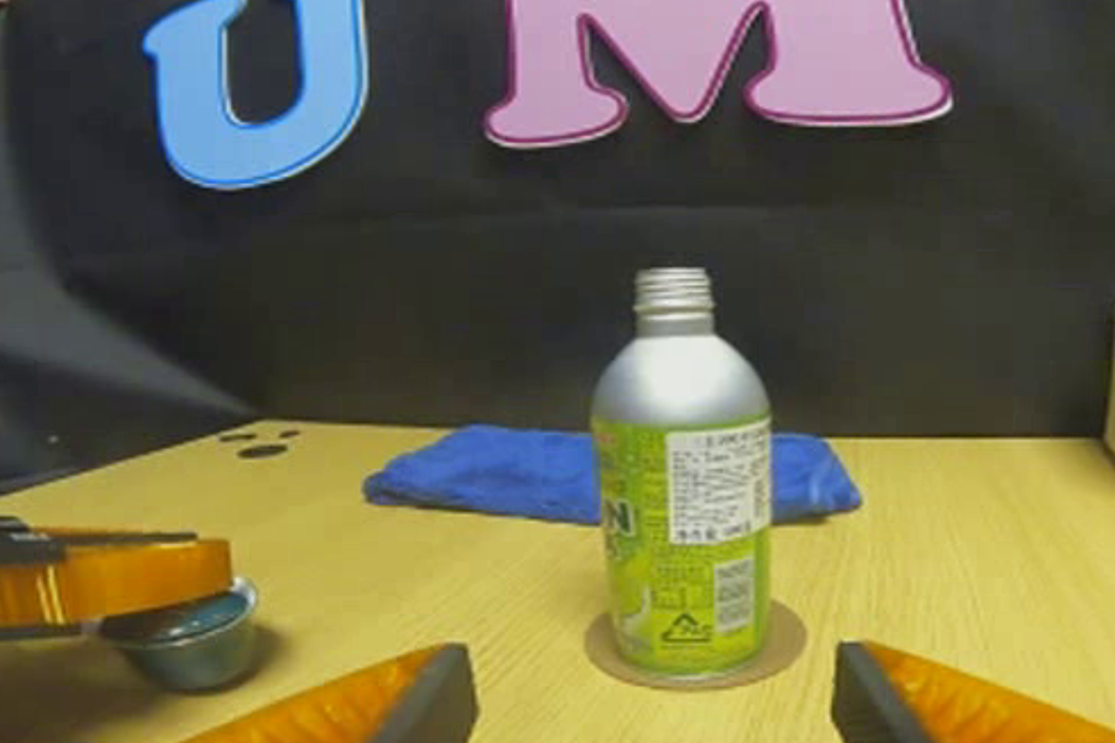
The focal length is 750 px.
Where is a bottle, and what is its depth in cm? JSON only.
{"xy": [676, 404], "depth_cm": 23.8}
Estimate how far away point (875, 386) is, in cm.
58.2
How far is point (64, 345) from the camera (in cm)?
68.2
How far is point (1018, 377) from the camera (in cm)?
54.6
